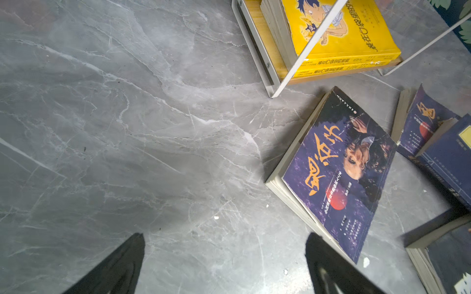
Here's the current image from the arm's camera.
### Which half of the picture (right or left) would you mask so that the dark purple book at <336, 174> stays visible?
Left

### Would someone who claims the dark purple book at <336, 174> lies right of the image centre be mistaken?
No

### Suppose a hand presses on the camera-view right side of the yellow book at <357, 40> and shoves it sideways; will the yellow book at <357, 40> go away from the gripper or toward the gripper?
Toward the gripper

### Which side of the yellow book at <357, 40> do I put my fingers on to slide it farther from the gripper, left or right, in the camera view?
Left

